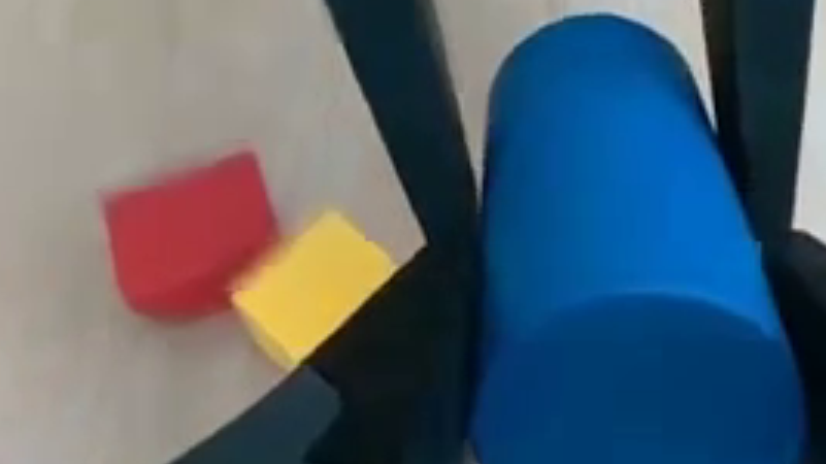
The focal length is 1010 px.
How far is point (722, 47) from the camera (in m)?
0.117
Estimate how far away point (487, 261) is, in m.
0.097
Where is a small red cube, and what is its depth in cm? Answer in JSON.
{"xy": [184, 230], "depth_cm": 23.0}
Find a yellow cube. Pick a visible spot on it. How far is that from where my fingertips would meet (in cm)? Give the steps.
Where the fingertips would meet: pixel (613, 283), depth ≈ 10.9 cm
Yellow cube: pixel (307, 292), depth ≈ 21.3 cm
Forward = object depth - fingertip depth = 21.3 - 10.9 = 10.4 cm
Right of the fingertips ≈ -5.5 cm
Down from the fingertips ≈ 2.0 cm
Straight-line distance = sqrt(forward^2 + right^2 + down^2) = sqrt(10.4^2 + (-5.5)^2 + 2.0^2) = 11.9 cm
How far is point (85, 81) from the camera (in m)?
0.277
